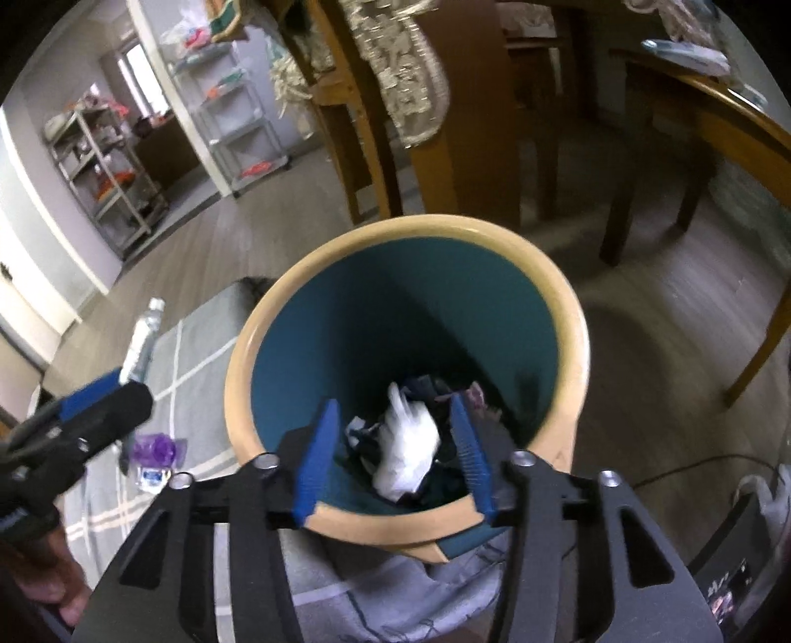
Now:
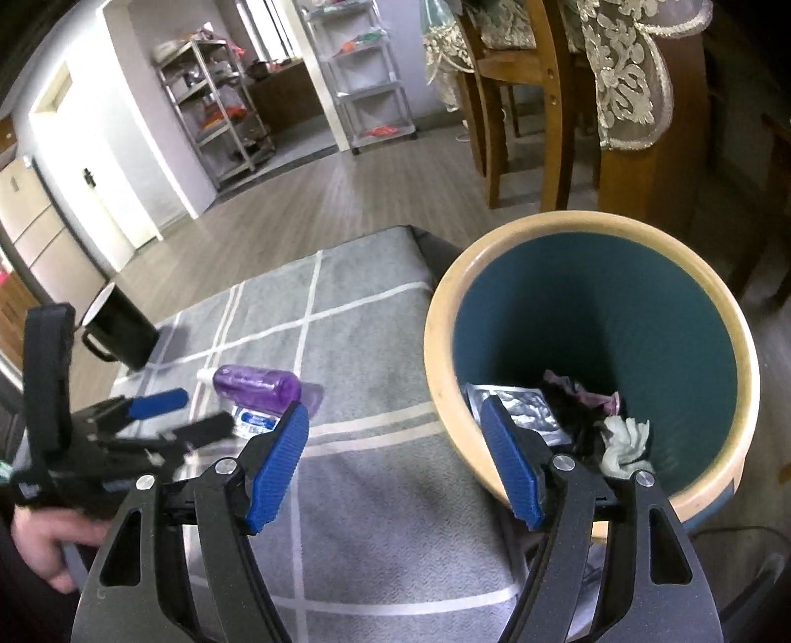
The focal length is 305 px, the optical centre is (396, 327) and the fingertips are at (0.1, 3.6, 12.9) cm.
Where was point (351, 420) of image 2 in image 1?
[205, 462]
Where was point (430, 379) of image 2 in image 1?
[229, 430]
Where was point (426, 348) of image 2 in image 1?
[226, 405]
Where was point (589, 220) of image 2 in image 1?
[381, 231]
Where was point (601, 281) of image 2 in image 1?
[416, 281]
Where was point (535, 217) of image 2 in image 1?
[329, 244]
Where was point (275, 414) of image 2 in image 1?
[160, 468]
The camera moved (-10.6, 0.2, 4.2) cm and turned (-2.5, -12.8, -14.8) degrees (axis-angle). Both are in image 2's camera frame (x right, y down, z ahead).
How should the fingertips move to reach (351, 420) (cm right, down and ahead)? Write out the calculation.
Same point in image 1: (205, 462)
Lens distortion: too large to triangulate
Estimated depth: about 20.3 cm
Right of the camera: about -3.1 cm
Down from the camera: about 6.5 cm
From the fingertips = (right, down, depth) - fingertips = (-3.1, 6.5, 20.3) - (0.1, 3.6, 12.9) = (-3.2, 2.9, 7.4) cm
If I closed now, would that point be between the fingertips? no
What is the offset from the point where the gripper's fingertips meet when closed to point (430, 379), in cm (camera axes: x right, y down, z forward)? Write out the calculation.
Same point in image 1: (229, 430)
Lens distortion: too large to triangulate
Estimated depth: about 16.9 cm
Right of the camera = (x - centre x) * depth / focal length = (430 - 396) * 16.9 / 305 = 1.9 cm
Down from the camera = (y - centre y) * depth / focal length = (379 - 327) * 16.9 / 305 = 2.9 cm
From the fingertips = (right, down, depth) - fingertips = (1.9, 2.9, 16.9) - (0.1, 3.6, 12.9) = (1.8, -0.7, 4.0) cm
If I closed now, would that point be between the fingertips? no
